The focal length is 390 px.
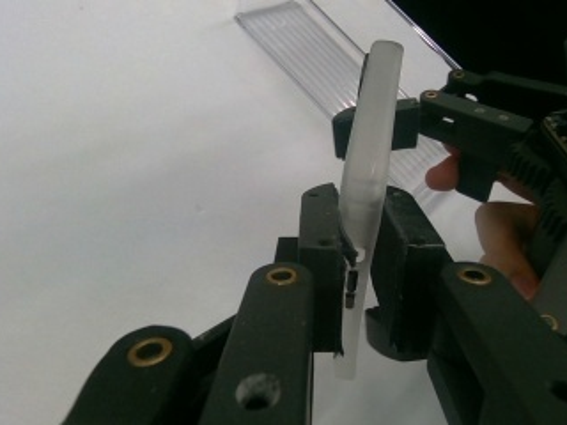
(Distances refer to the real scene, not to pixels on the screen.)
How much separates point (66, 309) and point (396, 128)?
7.73 inches

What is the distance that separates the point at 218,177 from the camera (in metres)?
0.288

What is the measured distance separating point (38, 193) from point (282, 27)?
0.280 meters

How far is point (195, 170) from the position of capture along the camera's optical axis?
0.285 metres

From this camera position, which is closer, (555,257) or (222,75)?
(555,257)

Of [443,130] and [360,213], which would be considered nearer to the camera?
[360,213]

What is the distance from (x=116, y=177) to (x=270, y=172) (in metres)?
0.109

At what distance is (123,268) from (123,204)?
4.4 centimetres

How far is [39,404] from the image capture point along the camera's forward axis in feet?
0.635

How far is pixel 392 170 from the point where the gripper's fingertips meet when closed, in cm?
25.7

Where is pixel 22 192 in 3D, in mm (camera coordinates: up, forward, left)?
(12, 239, 154)

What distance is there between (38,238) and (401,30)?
45.1cm

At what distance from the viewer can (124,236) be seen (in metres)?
0.246

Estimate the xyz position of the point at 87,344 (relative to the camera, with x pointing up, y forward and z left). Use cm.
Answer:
(-7.0, 21.2, 10.3)

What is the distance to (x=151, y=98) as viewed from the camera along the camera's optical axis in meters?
0.304

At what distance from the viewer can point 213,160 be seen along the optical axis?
0.964 ft

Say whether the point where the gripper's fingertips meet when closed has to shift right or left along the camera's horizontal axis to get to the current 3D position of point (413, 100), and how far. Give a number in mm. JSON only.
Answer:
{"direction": "right", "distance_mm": 42}

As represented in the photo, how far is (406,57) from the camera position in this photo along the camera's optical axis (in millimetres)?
451

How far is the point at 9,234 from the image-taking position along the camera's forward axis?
22.6 centimetres

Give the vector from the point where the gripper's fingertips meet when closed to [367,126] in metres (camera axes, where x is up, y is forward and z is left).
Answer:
(0.023, -0.020, -0.001)

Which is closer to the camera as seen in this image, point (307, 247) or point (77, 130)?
point (307, 247)

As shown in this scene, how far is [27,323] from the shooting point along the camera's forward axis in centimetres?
20.8

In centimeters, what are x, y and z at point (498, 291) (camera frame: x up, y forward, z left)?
(-1.4, 6.4, -3.8)

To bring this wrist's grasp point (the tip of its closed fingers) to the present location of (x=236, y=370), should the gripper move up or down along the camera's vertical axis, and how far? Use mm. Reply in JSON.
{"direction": "down", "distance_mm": 20}

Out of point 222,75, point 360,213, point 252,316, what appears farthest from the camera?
point 222,75

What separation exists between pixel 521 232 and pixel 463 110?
66 millimetres

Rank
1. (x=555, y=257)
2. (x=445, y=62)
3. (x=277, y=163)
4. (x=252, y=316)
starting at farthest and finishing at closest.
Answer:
(x=445, y=62) > (x=277, y=163) > (x=555, y=257) > (x=252, y=316)
